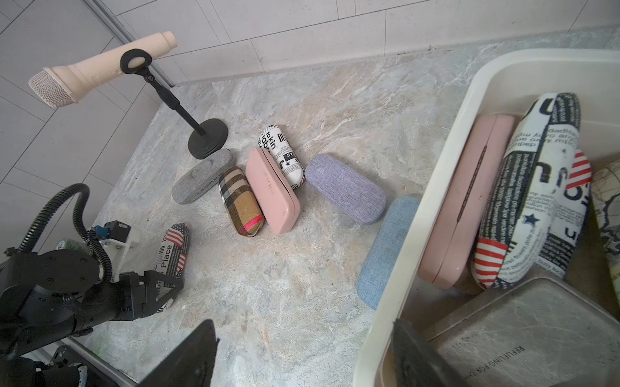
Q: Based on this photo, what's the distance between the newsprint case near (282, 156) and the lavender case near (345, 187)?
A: 144 mm
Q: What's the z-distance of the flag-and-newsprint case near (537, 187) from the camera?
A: 156 mm
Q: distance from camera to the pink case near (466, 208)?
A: 186 mm
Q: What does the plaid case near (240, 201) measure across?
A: 63 mm
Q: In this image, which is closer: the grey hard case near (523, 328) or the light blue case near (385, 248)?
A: The grey hard case
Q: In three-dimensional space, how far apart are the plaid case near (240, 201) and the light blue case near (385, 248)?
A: 271 mm
